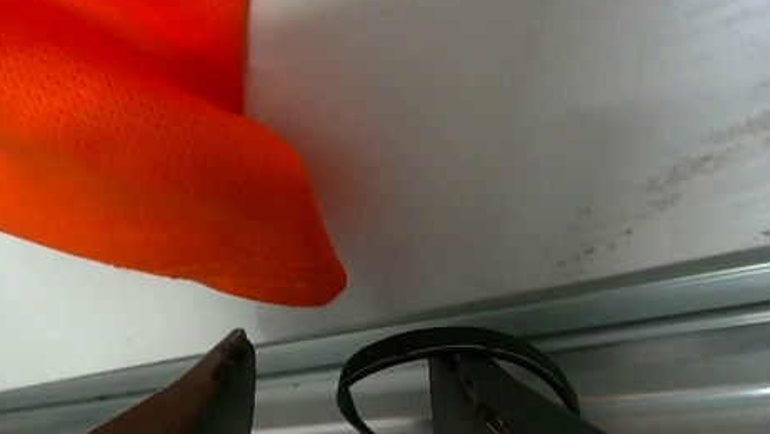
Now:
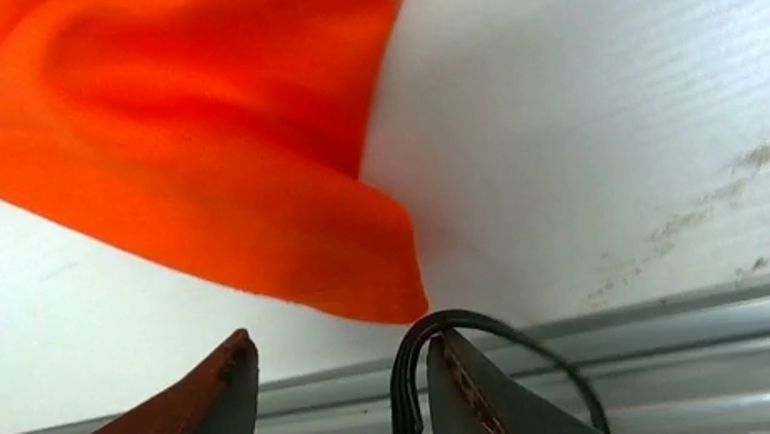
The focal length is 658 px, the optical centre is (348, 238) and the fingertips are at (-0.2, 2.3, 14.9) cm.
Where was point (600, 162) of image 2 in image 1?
[581, 83]
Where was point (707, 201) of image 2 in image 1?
[733, 136]
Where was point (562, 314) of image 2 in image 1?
[523, 286]
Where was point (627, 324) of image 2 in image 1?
[609, 293]
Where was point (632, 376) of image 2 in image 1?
[611, 352]
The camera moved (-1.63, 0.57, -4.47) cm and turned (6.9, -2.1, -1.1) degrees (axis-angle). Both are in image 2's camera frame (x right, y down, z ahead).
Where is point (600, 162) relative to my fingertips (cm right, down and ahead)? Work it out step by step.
Match in image 1: (581, 83)
Lens distortion: small
Without the rotation = (581, 83) rotated by (-6.9, 2.1, 1.1) degrees = (606, 168)
Disparity in x = 606 − 600 = 6 px, too small to triangulate
Depth by eye ≈ 14.5 cm
Right of the camera = (x − centre x) × depth / focal length = (600 − 348) × 14.5 / 658 = 5.6 cm
Down from the camera = (y − centre y) × depth / focal length = (162 − 238) × 14.5 / 658 = -1.7 cm
Offset = (right, down, depth) − fingertips = (5.6, -1.7, 14.5) − (-0.2, 2.3, 14.9) = (5.8, -4.0, -0.4) cm
Between the fingers? no
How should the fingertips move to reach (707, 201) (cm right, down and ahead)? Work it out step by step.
Match in image 1: (733, 136)
Lens distortion: small
Without the rotation = (733, 136) rotated by (-6.9, 2.1, 1.1) degrees = (763, 222)
Disparity in x = 763 − 707 = 56 px
Pixels from centre = 763 − 348 = 415 px
Depth = (focal length × move right − pixels from centre × move ahead) / disparity = (658 × (-1.63) − 415 × (-4.47)) / 56 = (-1072.54 − (-1855.05)) / 56 = 782.51 / 56 = 14.0 cm
Right of the camera = (x − centre x) × depth / focal length = (707 − 348) × 14.0 / 658 = 7.6 cm
Down from the camera = (y − centre y) × depth / focal length = (201 − 238) × 14.0 / 658 = -0.8 cm
Offset = (right, down, depth) − fingertips = (7.6, -0.8, 14.0) − (-0.2, 2.3, 14.9) = (7.8, -3.1, -0.9) cm
Between the fingers? no
